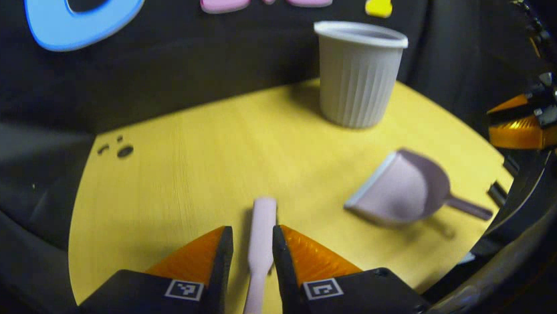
Prompt: How far into the scene is pixel (152, 58), counting from the camera?
Response: The camera is 36.6cm from pixel (152, 58).

Prompt: From this vantage point, how far off is pixel (142, 48)?
Response: Somewhere near 33.5cm.

Prompt: For pixel (91, 144) and pixel (186, 22), whose distance to the camera is larger?
Response: Pixel (91, 144) is farther.

Prompt: Tell me the distance from the viewpoint to pixel (306, 73).
Response: 57.1cm, roughly.

Prompt: For this image, determine the depth of pixel (99, 266).
Response: Around 23.5cm.

Prompt: So how far away from us is pixel (165, 213) in this picture?
Response: 34.2cm or so.

Prompt: Tell me how far it is between pixel (91, 144) and pixel (142, 48).
Response: Straight line: 38.0cm.

